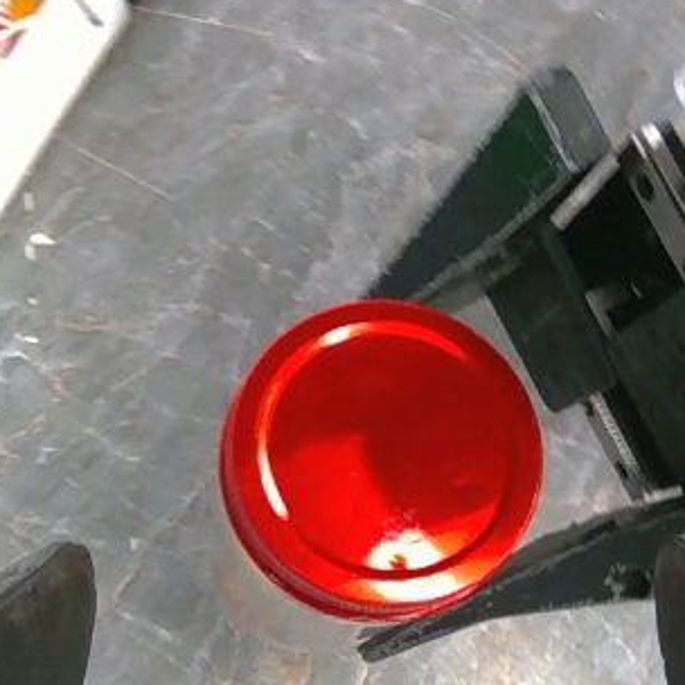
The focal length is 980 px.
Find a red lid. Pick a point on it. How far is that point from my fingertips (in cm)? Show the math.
Where the fingertips would meet: pixel (369, 564), depth ≈ 14.9 cm
Red lid: pixel (384, 429), depth ≈ 18.9 cm
Forward = object depth - fingertip depth = 18.9 - 14.9 = 4.0 cm
Right of the fingertips ≈ 0.2 cm
Down from the fingertips ≈ -2.1 cm
Distance = √(forward² + right² + down²) = √(4.0² + 0.2² + (-2.1)²) = 4.5 cm
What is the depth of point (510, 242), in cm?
21.7
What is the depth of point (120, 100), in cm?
40.8
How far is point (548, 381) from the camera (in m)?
0.267
